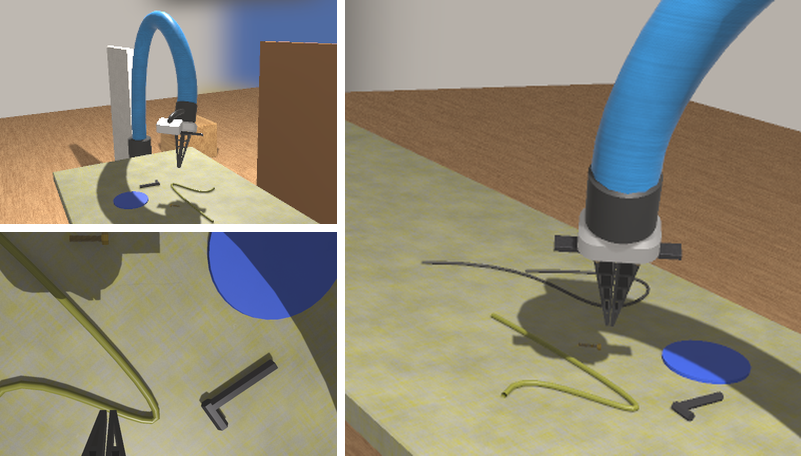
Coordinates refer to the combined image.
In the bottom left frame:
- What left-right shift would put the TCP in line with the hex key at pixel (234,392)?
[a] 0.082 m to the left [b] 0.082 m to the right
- b
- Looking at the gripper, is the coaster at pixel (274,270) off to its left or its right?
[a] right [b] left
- a
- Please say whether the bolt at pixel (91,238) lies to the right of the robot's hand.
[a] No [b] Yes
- a
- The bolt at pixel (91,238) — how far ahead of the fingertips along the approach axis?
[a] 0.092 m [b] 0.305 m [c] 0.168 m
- a
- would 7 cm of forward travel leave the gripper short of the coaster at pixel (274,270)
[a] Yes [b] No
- a
